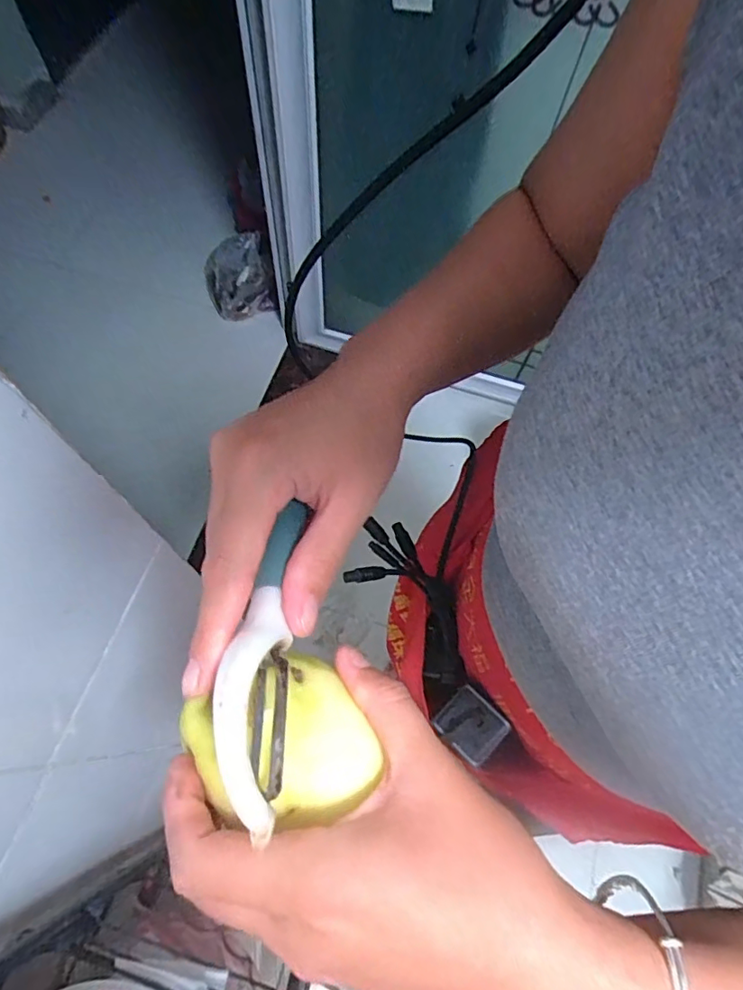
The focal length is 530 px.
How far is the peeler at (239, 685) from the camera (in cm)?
19.7
